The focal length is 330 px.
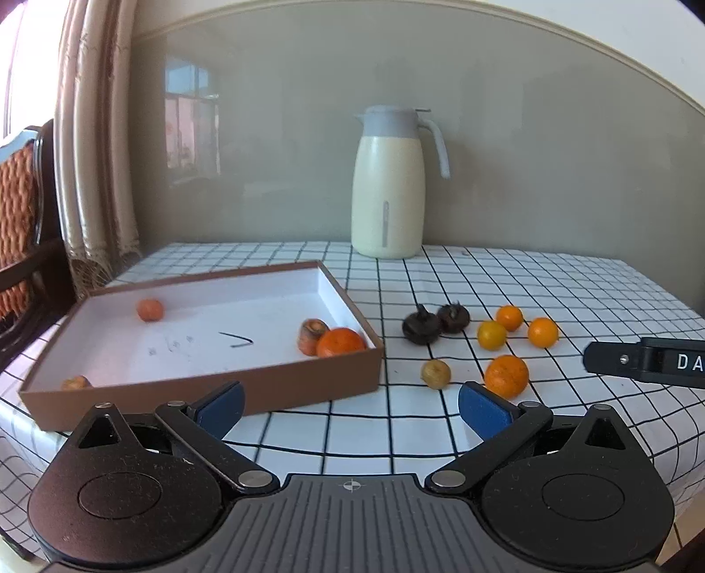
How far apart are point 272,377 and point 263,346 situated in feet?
0.322

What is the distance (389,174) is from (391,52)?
282 mm

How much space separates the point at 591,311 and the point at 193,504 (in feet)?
1.738

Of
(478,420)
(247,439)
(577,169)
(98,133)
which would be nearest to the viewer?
(478,420)

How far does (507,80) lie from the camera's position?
0.508 meters

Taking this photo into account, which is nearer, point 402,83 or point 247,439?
point 247,439

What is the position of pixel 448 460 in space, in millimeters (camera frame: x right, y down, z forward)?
(66, 108, 205)

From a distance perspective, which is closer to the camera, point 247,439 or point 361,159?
point 247,439

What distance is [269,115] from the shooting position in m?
0.569

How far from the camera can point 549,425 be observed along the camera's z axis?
8.1 centimetres

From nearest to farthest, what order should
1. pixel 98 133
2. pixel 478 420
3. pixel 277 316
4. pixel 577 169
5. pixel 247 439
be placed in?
pixel 478 420
pixel 247 439
pixel 277 316
pixel 98 133
pixel 577 169

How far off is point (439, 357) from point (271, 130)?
1.779 ft

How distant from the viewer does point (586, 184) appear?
0.587m

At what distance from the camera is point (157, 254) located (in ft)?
1.965

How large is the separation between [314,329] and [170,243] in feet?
1.824

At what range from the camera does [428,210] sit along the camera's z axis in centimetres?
64.1

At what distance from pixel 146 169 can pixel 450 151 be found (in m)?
0.675

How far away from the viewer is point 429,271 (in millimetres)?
527

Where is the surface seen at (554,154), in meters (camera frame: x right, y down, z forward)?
(0.440, -0.327, 0.568)

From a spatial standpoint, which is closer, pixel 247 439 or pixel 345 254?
pixel 247 439

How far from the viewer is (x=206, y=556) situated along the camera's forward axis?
0.038 m

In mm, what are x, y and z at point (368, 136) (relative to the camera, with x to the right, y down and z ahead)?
(26, -280, 500)

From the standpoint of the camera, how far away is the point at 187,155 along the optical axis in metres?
0.602
